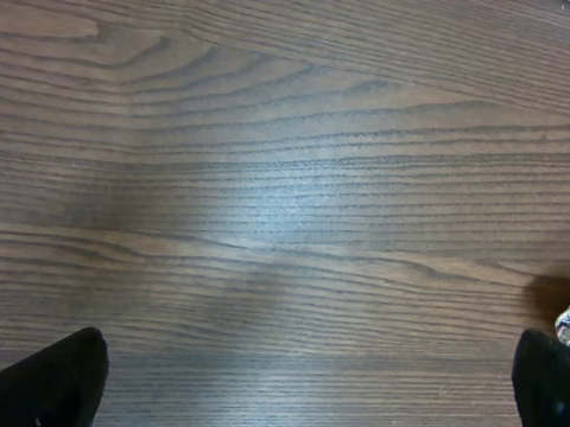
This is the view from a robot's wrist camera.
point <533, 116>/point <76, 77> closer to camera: point <76, 77>
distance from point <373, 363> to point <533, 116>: 22 cm
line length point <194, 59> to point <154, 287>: 14 cm
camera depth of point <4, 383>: 7 cm
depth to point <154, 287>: 24 cm
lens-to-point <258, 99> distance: 25 cm
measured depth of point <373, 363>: 26 cm
